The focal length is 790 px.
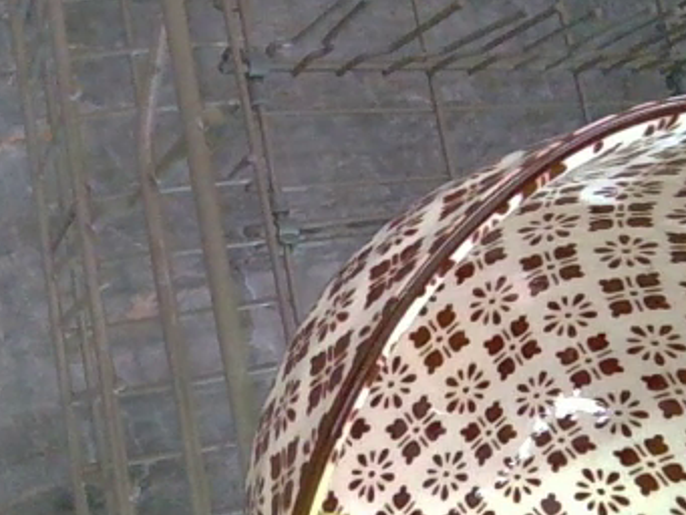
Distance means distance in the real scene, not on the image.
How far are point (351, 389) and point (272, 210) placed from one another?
0.351 metres

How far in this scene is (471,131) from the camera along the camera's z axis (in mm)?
503

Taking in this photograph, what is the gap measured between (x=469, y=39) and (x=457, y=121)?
5.5 centimetres

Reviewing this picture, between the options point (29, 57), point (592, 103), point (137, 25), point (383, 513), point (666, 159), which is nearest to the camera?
point (666, 159)

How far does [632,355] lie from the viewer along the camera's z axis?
0.154 m

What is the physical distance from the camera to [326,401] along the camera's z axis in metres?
0.081

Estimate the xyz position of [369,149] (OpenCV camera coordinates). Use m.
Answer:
(0.015, -0.063, 0.466)

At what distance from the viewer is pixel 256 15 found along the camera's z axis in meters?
0.452

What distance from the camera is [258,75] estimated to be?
441mm

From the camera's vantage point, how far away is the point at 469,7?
527 millimetres

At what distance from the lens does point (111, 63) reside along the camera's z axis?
40.6 centimetres

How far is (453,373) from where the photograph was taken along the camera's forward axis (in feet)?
0.483

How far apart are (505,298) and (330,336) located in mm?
61

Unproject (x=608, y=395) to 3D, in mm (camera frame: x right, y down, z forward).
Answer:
(51, 27, 157)

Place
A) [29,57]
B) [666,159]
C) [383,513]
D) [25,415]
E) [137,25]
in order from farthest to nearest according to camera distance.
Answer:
[137,25] → [29,57] → [25,415] → [383,513] → [666,159]

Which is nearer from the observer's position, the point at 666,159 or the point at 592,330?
the point at 666,159

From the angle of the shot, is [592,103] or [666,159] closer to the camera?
[666,159]

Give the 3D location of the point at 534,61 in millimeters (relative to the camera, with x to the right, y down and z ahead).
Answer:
(126, -130, 535)

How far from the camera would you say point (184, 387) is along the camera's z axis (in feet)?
1.264

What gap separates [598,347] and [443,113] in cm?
35.4

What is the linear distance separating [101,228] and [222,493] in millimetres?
143

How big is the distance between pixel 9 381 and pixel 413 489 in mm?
260

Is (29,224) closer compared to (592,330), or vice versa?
(592,330)
